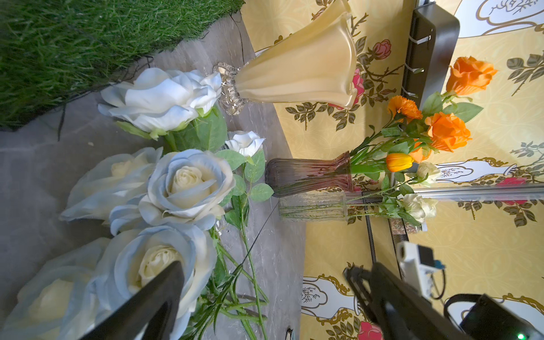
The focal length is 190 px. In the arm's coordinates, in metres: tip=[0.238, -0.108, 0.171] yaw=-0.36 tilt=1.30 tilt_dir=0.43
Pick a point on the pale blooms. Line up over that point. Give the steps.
Pale blooms: pixel (164, 259)
Where the gripper would land: (121, 258)
Error right in the picture ≈ 0.015 m
Error up in the picture ≈ -0.002 m
Picture right, in the arm's axes = (cos(yaw), sin(yaw)) = (cos(-0.36), sin(-0.36)) = (0.936, -0.352)
Picture up, in the arm's axes = (-sin(yaw), cos(yaw)) = (0.352, 0.936)
Move = error right × picture right + error up × picture up = 0.015 × (0.936, -0.352) + (-0.002) × (0.352, 0.936) = (0.013, -0.007) m
New position = tip + move = (0.238, -0.108) + (0.013, -0.007) = (0.251, -0.115) m
Distance to move = √(0.013² + (-0.007)²) = 0.015 m
Lined up before the move (within 0.02 m)? 0.015 < 0.02, so yes
